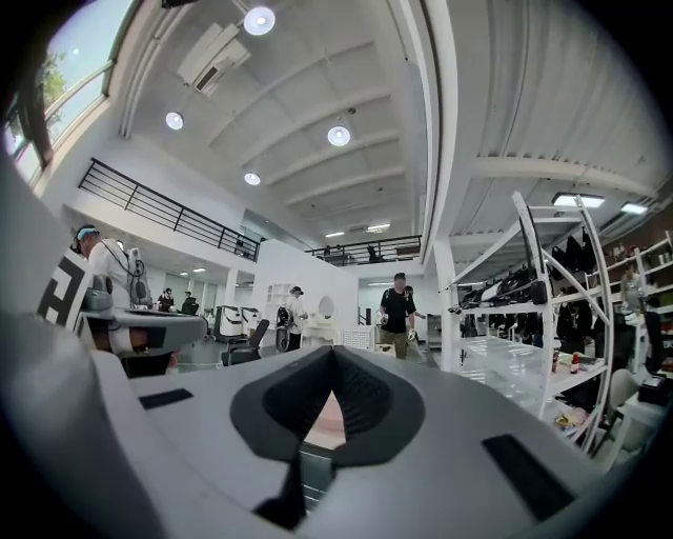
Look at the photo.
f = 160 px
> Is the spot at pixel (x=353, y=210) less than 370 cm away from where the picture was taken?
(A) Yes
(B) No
B
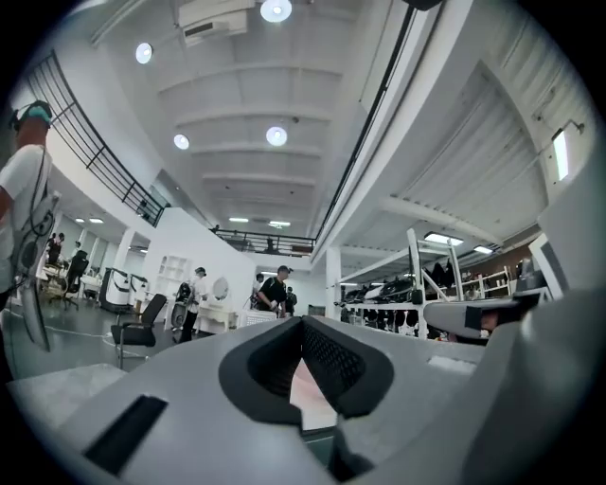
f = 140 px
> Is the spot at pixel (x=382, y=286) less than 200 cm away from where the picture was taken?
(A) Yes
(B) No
A
